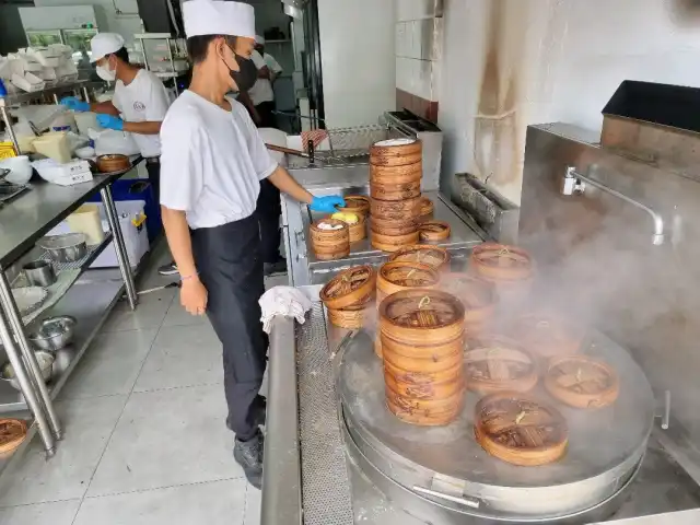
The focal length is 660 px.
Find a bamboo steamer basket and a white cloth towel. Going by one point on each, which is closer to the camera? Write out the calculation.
Bamboo steamer basket: pixel (520, 429), depth ≈ 136.9 cm
White cloth towel: pixel (283, 305), depth ≈ 186.1 cm
Comparison: 136.9 < 186.1
Closer: bamboo steamer basket
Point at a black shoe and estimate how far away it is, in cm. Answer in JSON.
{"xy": [251, 458], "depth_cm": 236.6}
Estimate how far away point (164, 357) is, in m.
3.20
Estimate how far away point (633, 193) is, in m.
1.59
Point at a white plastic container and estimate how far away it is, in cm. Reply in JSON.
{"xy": [127, 230], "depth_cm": 392.3}
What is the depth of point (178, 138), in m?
1.98
